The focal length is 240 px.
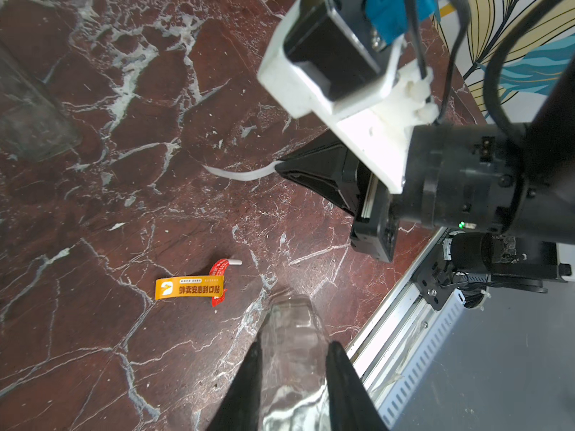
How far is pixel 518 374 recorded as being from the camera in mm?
436

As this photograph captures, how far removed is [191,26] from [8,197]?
26.5cm

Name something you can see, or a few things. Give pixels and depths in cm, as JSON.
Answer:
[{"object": "bottle", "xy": [291, 328], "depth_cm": 31.0}]

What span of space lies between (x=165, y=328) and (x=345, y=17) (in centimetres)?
30.1

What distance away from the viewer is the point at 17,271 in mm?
234

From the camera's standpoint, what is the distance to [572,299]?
1.699 ft

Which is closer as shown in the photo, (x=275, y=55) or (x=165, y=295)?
(x=275, y=55)

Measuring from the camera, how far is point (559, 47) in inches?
15.67

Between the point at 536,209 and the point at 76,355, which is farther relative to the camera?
the point at 76,355

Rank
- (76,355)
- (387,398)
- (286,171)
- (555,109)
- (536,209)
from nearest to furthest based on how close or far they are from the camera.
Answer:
1. (555,109)
2. (536,209)
3. (286,171)
4. (76,355)
5. (387,398)

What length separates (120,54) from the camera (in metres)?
0.282

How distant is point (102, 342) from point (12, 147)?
198 mm

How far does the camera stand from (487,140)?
0.120 meters

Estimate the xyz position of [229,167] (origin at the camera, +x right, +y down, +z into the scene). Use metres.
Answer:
(-0.073, -0.058, 0.310)

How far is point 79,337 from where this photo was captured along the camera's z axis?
244 mm

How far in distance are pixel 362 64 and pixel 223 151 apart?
9.93 inches

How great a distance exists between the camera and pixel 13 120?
244 mm

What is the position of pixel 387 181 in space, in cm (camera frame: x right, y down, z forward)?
(5.3, -1.7, 12.5)
